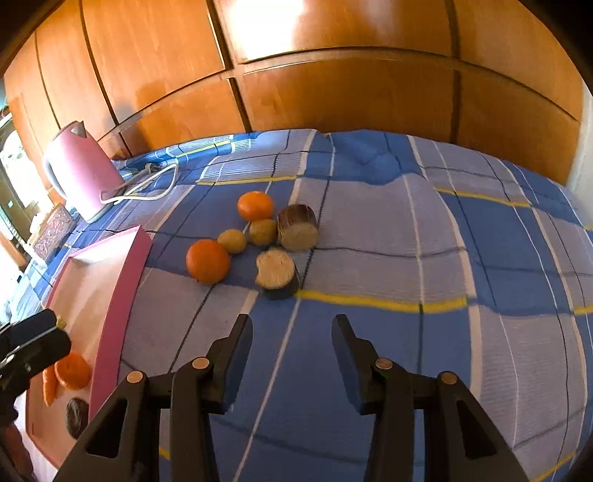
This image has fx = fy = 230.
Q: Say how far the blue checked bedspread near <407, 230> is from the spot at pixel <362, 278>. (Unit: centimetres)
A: About 6.8 cm.
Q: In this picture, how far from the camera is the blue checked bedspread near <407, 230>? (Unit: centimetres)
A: 18.9 cm, roughly.
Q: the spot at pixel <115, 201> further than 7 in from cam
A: yes
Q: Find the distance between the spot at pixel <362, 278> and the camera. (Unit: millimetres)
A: I'd say 172 mm.
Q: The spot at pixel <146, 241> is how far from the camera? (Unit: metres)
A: 0.235 m from the camera.
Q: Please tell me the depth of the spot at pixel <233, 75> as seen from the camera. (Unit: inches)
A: It's about 12.1 in away.
